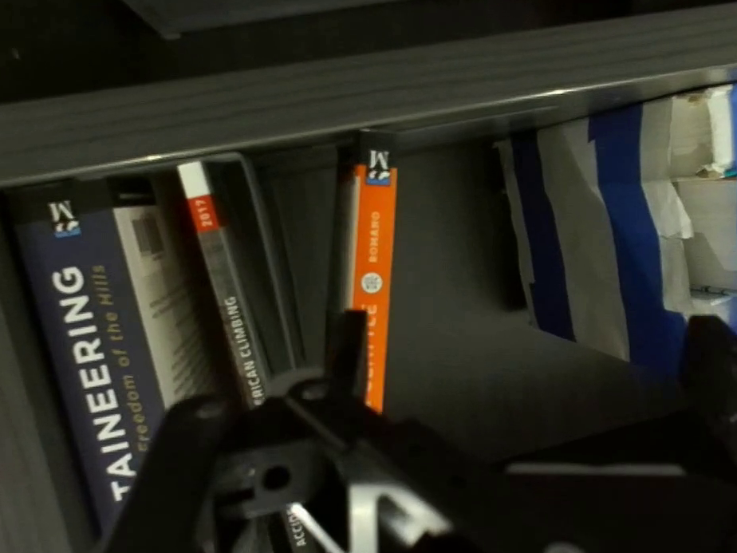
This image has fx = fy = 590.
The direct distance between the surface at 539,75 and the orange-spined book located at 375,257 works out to 9 cm.
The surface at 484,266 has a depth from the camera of 59 cm.
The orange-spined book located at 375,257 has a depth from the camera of 22 cm.
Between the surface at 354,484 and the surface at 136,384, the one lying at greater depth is the surface at 136,384.
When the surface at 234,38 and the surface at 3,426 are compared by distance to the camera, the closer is the surface at 3,426.
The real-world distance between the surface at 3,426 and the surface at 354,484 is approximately 16 cm.
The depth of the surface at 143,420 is 23 cm.
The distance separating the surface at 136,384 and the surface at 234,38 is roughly 41 cm.
